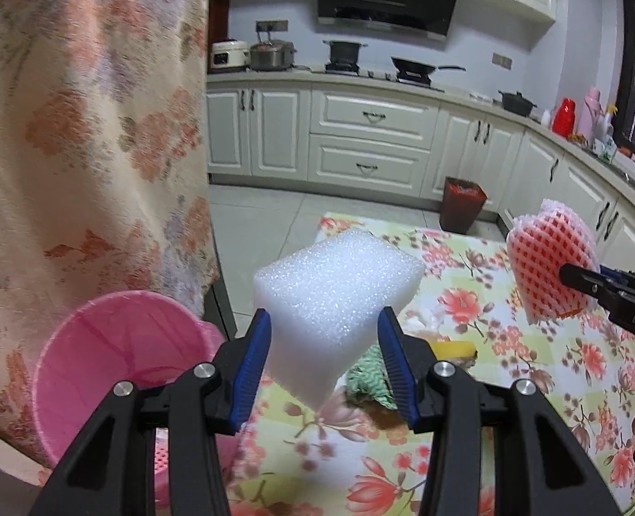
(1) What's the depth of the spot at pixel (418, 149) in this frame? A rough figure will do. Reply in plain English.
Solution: That's 1.5 metres.
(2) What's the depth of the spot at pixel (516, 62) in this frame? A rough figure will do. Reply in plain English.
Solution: That's 1.4 metres.
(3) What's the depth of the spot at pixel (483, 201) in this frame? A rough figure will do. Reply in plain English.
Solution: That's 1.4 metres.
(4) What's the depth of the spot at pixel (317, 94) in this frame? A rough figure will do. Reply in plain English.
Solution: That's 1.4 metres.
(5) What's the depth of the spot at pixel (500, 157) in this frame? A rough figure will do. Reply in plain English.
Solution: That's 1.4 metres.
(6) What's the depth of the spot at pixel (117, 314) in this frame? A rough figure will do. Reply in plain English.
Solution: That's 0.3 metres.
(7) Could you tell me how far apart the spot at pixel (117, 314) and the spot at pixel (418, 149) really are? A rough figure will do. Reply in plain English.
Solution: Just about 1.7 metres.
